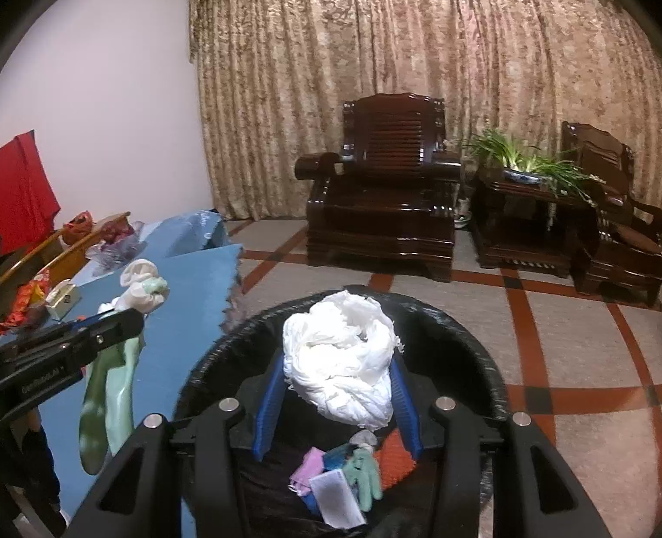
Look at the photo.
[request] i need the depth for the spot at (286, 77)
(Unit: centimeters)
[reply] 179.7 cm.
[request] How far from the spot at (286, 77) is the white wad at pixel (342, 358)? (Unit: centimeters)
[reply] 240.5 cm.
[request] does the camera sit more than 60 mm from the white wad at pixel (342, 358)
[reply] Yes.
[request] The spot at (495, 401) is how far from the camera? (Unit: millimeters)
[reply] 190 mm.
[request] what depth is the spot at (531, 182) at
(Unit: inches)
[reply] 41.8 in.
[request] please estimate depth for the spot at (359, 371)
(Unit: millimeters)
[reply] 102 mm.
